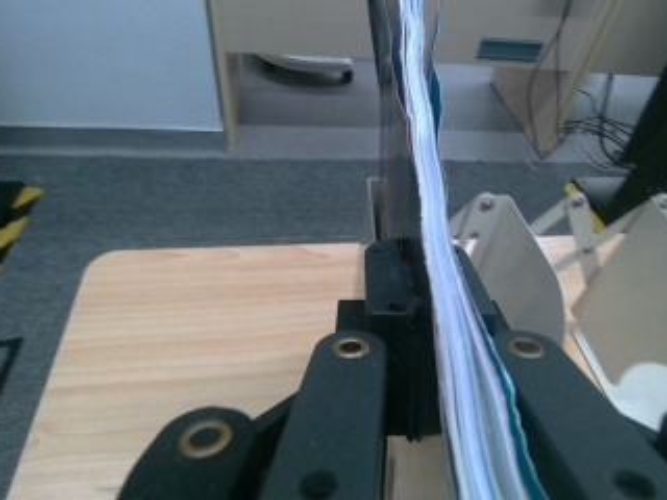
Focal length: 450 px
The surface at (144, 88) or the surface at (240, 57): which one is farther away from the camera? The surface at (240, 57), by depth.
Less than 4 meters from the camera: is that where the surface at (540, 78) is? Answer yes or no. Yes.
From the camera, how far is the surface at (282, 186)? It's about 1.48 meters away.
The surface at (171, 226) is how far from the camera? It's roughly 1.34 meters from the lens.
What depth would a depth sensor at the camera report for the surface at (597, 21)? Looks like 1.35 meters.
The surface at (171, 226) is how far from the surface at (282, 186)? The distance is about 0.36 meters.
